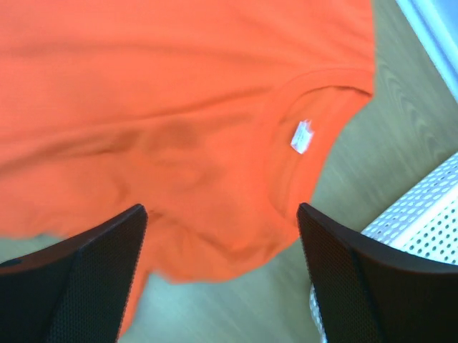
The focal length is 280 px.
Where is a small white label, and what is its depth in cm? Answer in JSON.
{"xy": [303, 136], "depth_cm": 30.6}
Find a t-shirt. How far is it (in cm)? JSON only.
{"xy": [169, 106], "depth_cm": 28.3}
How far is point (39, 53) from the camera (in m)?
0.26
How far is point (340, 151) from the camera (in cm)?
31.8
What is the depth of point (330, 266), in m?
0.10
